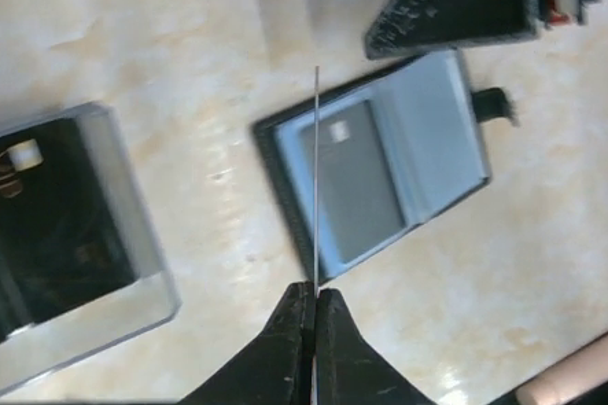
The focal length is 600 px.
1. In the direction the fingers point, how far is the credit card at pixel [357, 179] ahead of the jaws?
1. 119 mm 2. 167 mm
2. 167 mm
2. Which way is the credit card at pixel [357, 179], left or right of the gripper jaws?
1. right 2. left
1. right
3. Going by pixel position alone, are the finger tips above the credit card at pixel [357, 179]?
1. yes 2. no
2. no
